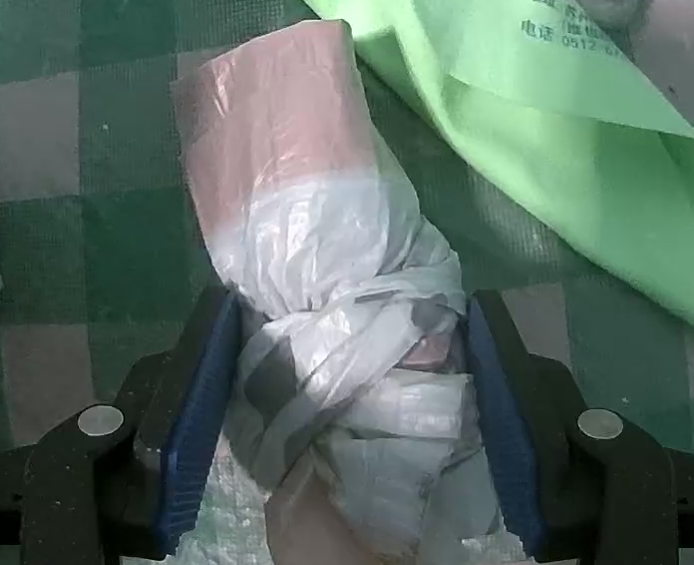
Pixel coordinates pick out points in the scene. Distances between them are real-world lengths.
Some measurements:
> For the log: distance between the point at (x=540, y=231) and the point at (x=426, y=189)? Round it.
3 cm
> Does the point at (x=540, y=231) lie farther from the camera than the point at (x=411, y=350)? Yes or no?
Yes
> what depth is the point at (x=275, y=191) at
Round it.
11 cm
